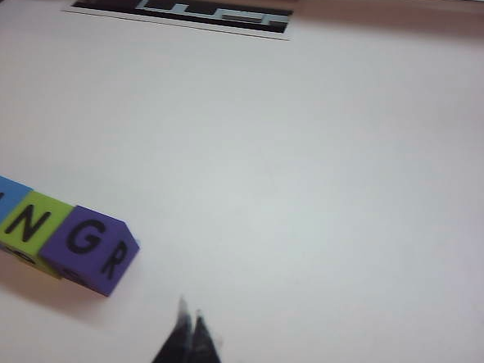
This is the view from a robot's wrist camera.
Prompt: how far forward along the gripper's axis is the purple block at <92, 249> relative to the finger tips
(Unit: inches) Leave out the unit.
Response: 6.3

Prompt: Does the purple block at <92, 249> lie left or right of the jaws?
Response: left

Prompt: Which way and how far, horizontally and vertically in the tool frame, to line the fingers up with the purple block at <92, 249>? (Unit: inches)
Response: left by 4.0 / down by 4.8

